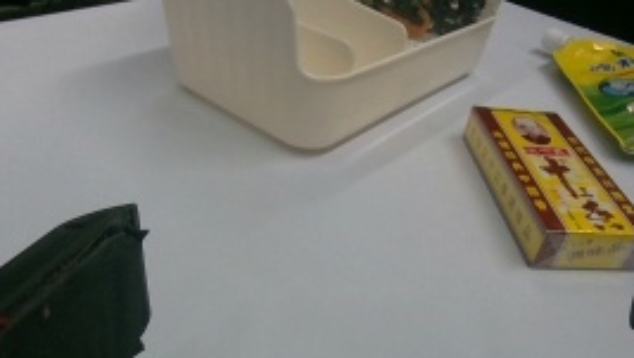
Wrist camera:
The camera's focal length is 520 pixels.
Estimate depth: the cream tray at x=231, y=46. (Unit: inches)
~11 in

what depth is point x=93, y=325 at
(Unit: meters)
~0.08 m

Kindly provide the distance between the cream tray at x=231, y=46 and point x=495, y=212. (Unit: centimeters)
~17 cm

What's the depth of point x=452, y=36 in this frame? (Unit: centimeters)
~34 cm

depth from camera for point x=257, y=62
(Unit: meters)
~0.28 m

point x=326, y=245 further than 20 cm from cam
Yes

